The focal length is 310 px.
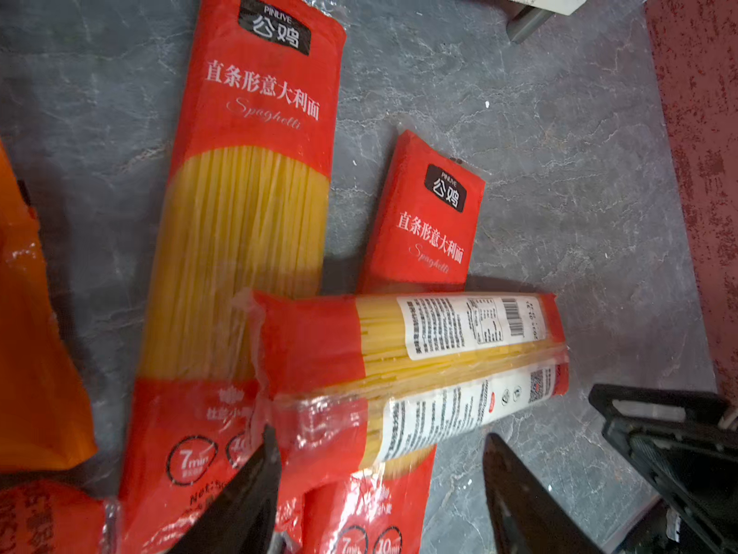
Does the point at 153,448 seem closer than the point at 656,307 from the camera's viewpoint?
Yes

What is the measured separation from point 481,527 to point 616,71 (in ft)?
1.93

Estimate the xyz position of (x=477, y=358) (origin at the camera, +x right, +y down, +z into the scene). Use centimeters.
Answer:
(7.1, 4.9, 20.0)

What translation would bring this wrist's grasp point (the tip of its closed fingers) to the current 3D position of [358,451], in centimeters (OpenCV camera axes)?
(-0.8, 2.5, 5.0)

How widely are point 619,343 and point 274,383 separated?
0.42 meters

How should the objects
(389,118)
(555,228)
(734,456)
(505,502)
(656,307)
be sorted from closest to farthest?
(505,502) → (734,456) → (389,118) → (555,228) → (656,307)

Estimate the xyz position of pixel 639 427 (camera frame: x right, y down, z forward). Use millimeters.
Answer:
(158, 82, 174)

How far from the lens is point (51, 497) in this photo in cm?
11.8

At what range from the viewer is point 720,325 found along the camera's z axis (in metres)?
0.52

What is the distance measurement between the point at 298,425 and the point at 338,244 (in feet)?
0.39

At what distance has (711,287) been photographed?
1.726 ft

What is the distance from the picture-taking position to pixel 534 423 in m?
0.28

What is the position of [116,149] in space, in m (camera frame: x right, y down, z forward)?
(-0.130, -0.062, 0.167)

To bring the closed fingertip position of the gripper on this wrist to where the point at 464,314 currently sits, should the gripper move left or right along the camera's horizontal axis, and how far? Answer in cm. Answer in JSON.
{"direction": "right", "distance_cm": 6.0}

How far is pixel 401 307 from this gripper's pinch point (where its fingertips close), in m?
0.09

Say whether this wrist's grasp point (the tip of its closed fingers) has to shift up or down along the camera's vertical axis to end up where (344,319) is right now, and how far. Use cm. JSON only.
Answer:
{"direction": "up", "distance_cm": 3.2}

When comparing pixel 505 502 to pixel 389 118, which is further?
pixel 389 118

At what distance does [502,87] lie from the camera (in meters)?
0.32

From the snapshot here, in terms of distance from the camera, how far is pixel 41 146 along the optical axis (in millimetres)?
154

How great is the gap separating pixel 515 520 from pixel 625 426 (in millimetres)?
161

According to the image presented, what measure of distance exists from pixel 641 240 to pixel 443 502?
1.423ft

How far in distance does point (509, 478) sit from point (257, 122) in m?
0.18

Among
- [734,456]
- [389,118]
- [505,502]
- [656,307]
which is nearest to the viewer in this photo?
[505,502]

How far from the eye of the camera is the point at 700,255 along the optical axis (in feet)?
1.75

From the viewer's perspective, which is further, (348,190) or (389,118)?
(389,118)

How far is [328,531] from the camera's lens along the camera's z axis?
0.541 feet

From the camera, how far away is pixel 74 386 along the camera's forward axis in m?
0.14
